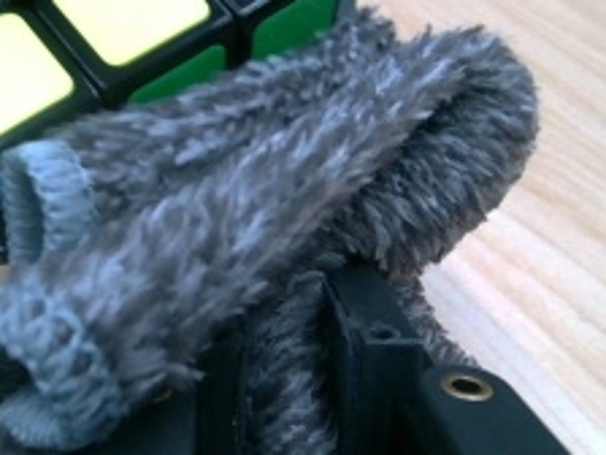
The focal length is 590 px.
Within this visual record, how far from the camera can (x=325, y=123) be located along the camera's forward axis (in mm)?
77

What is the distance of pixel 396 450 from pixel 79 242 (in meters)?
0.05

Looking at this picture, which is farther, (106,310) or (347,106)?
(347,106)

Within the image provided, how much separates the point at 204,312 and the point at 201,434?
16 mm

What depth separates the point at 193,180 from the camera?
0.07 m

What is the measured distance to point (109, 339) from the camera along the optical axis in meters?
0.06

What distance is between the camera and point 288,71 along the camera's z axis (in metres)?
0.08

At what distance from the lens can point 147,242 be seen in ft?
0.20

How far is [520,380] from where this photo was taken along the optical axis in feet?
0.55

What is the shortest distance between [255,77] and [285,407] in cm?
4.4

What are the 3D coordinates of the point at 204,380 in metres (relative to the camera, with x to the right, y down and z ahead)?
(-0.012, 0.019, 0.071)

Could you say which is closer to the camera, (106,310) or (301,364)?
(106,310)

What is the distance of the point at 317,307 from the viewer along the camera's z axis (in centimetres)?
8.8

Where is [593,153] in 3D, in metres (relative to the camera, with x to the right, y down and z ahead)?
(0.106, -0.027, 0.234)

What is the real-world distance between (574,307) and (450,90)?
0.12 meters

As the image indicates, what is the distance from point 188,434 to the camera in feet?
0.20

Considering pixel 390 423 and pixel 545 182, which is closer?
pixel 390 423

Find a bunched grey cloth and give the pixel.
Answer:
(258, 280)
